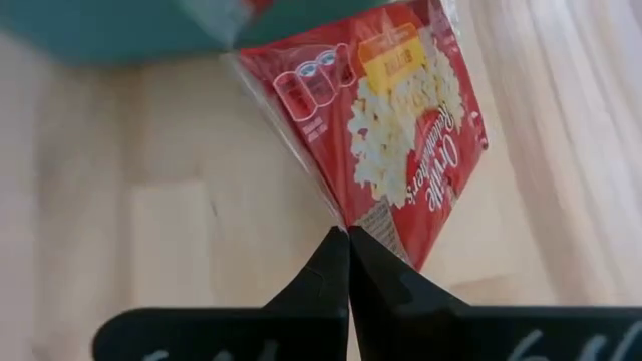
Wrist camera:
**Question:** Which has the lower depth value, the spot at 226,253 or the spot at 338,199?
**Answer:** The spot at 338,199

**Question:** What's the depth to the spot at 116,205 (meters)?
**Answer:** 0.180 meters

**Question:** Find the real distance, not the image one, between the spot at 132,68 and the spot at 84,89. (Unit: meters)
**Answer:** 0.030 meters

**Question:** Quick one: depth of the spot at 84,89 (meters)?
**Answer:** 0.192 meters

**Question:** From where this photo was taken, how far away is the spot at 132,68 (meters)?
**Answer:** 0.198 meters

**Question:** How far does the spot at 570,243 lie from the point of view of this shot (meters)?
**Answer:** 0.211 meters

